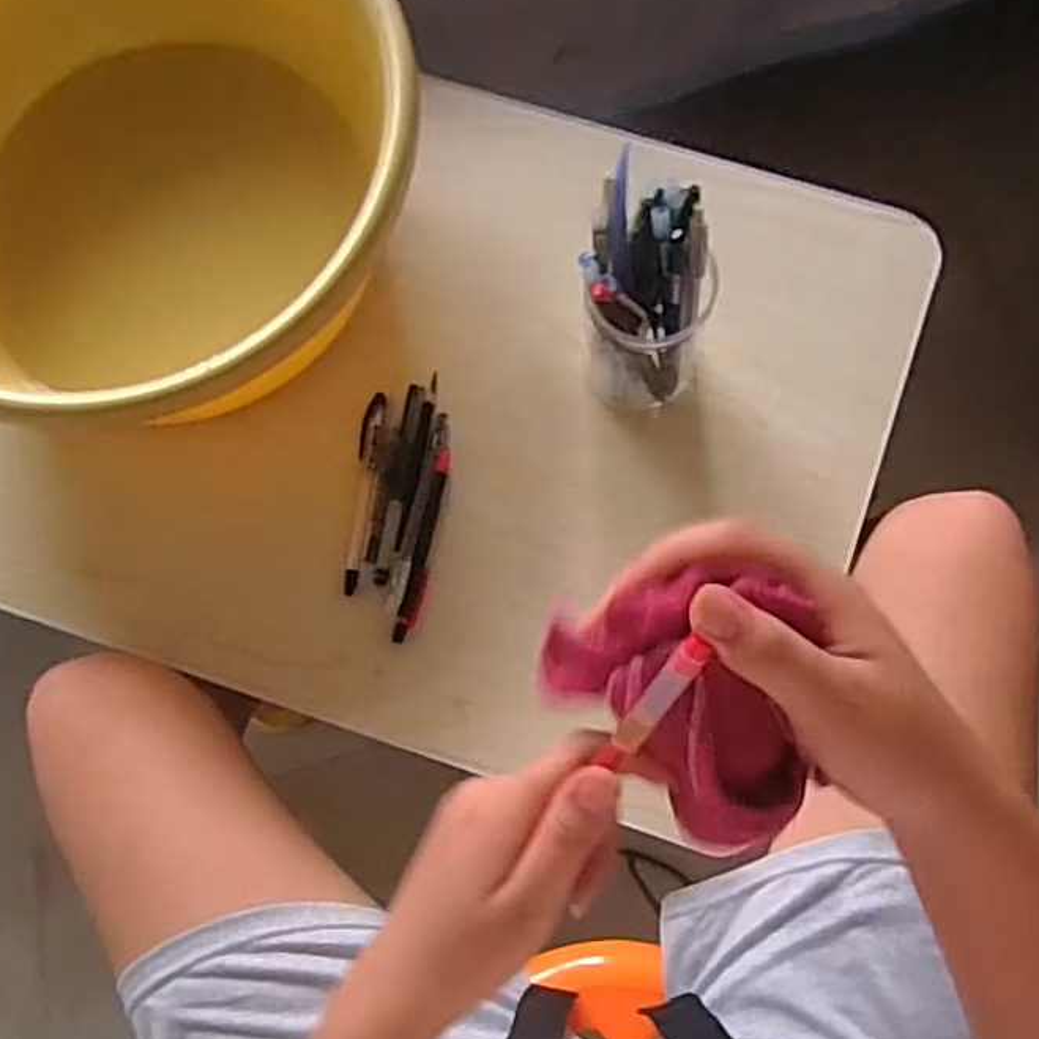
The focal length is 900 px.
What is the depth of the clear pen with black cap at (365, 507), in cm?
63.1
